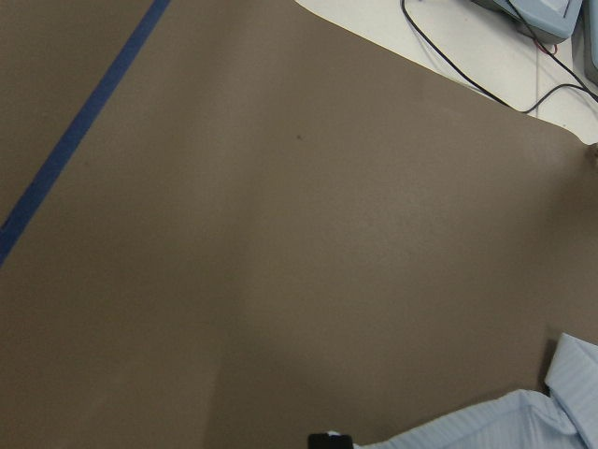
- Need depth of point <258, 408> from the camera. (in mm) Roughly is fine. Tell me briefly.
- Roughly 218 millimetres.
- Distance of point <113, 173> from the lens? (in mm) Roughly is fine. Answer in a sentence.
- I'd say 242 millimetres.
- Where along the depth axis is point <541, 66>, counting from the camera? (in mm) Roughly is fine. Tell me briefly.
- Maybe 587 millimetres.
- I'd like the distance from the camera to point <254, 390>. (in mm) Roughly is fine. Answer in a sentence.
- The camera is 221 millimetres from point <254, 390>.
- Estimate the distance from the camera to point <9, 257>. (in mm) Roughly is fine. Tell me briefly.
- About 210 millimetres from the camera.
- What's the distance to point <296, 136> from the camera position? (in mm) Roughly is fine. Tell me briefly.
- About 290 millimetres.
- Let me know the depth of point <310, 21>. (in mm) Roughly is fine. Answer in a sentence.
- Its depth is about 336 millimetres.
